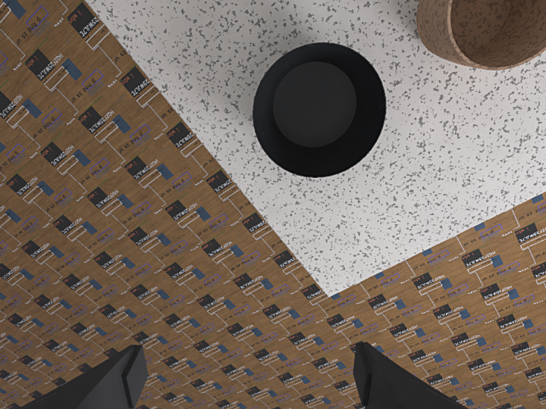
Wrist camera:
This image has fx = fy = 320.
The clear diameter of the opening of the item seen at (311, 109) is 16 cm.
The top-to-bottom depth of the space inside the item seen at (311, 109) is 6 cm.
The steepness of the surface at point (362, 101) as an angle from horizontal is 68 deg.
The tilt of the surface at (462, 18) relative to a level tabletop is 0 deg.
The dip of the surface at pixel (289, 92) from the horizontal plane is 0 deg.
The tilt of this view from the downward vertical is 27 deg.
